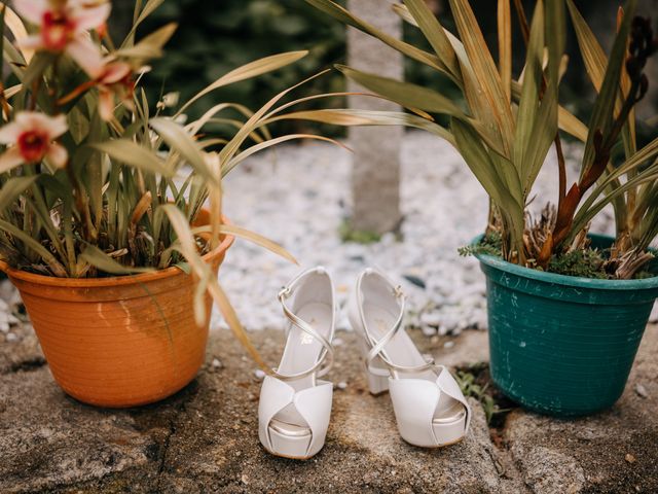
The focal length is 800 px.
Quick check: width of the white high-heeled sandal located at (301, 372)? 72 mm
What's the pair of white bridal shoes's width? 241 mm
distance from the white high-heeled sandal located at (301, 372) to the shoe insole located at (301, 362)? 22 mm
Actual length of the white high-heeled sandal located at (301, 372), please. 227 mm
